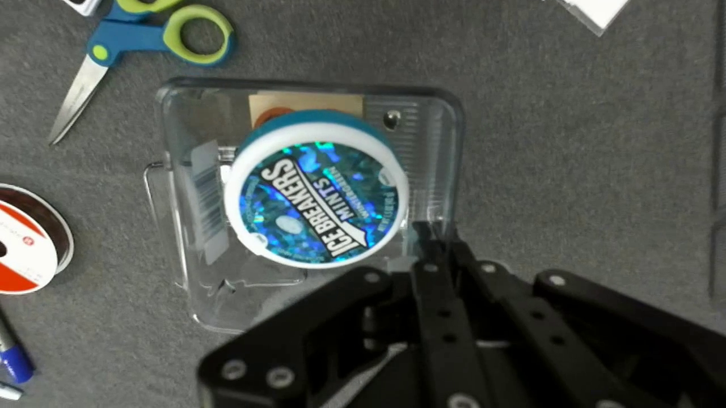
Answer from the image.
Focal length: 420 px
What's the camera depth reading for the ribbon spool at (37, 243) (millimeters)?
351
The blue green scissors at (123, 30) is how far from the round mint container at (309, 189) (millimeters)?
234
